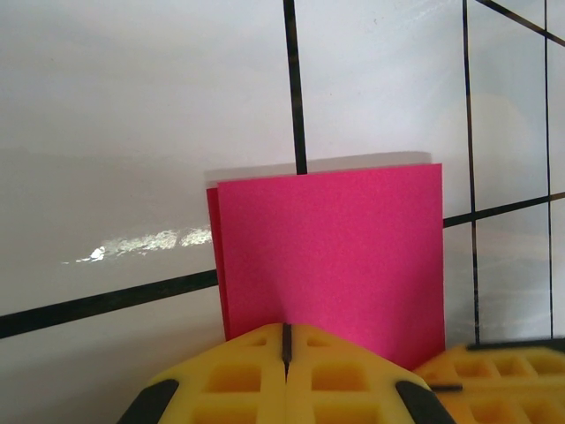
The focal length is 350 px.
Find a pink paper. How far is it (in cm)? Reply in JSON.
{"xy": [336, 252], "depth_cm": 10.7}
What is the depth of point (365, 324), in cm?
11.5
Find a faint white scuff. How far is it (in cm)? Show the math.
Position in the image: (169, 238)
Opposite edges: (90, 254), (210, 233)
Size in the image = sqrt((210 - 90)**2 + (254 - 233)**2) = 122 px
True size ~ 2.6 cm
Distance from the camera = focal length * true size / size in the image = 350 * 2.6 / 122 = 7.5 cm
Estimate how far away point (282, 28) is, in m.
0.095
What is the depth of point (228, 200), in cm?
8.6
